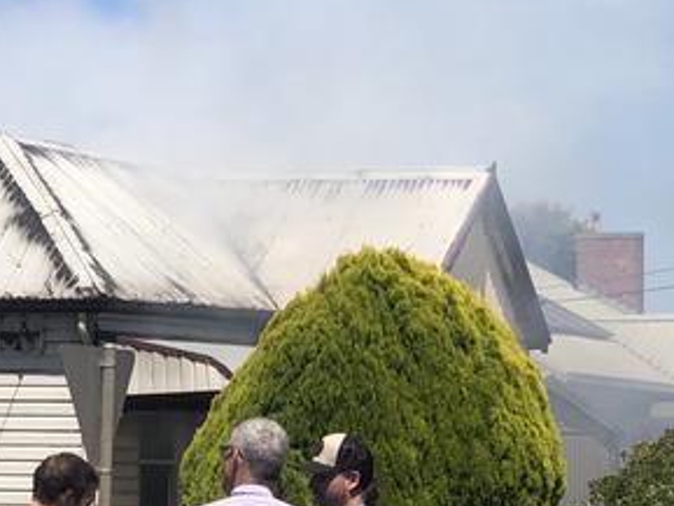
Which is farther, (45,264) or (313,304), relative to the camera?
(45,264)

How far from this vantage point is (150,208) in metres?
20.6

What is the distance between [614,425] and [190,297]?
904 inches

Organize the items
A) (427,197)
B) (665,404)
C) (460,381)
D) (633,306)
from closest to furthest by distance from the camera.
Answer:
(460,381) → (427,197) → (665,404) → (633,306)

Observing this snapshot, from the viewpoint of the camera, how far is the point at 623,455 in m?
18.4

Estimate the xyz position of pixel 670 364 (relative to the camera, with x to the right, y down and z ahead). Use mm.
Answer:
(7717, 2595, 55166)

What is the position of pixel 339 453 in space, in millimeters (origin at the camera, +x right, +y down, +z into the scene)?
(8, 710, 8395)

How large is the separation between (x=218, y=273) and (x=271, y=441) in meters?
12.3

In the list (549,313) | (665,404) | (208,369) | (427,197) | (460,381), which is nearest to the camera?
(460,381)

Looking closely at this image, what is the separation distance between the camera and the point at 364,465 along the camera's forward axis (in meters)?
8.44

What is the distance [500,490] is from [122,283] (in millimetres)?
5900

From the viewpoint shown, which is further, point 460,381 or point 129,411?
point 129,411

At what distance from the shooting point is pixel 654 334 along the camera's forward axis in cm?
5847

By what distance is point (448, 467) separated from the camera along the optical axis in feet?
40.8

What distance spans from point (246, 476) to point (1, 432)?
10.8m

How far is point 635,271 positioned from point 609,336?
109 ft

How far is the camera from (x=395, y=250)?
13.1 meters

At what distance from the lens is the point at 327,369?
12.6 m

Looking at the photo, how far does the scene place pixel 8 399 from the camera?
18.0 metres

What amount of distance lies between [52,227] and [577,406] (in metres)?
14.1

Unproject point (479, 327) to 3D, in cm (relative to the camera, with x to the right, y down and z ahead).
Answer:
(77, 41, 1292)

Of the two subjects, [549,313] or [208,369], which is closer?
[208,369]

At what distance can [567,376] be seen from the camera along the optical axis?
37.8 m
